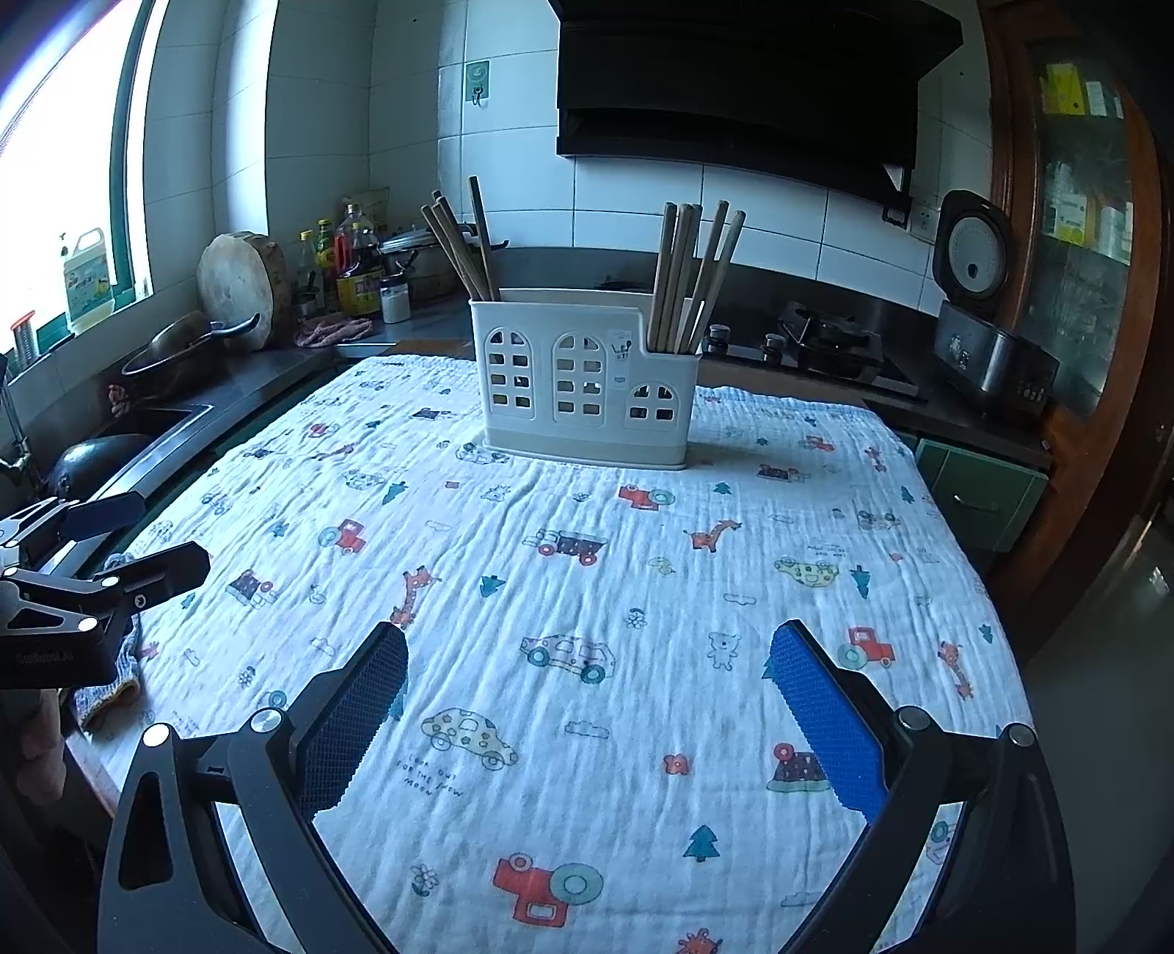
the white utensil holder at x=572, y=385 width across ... 18.7 cm
